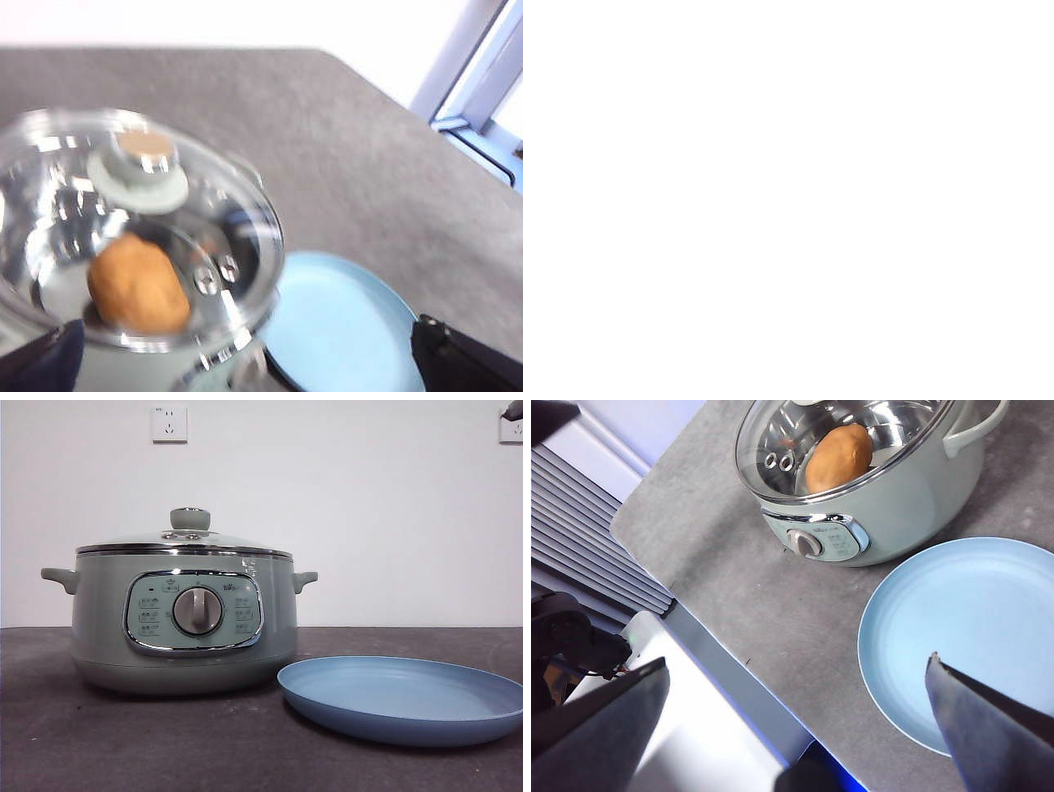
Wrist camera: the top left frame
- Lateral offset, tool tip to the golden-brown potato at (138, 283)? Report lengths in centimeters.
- From here, 8.2 centimeters to the left.
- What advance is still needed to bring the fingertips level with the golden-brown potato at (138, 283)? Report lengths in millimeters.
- 209 millimeters or so.
